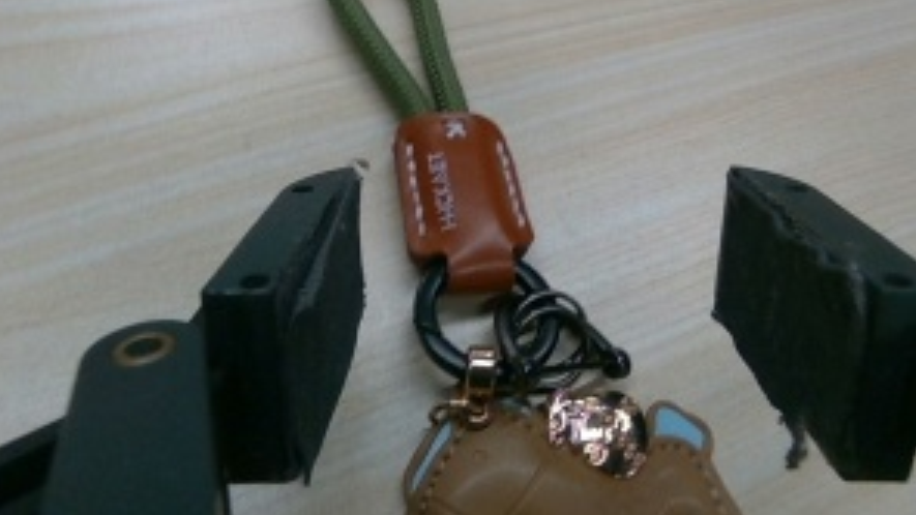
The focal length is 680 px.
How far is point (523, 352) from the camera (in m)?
0.121
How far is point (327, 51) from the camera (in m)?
0.164
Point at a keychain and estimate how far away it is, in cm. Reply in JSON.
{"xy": [544, 463], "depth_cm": 11.0}
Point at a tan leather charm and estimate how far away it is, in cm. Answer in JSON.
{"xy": [461, 200], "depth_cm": 13.1}
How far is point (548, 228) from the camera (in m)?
0.145
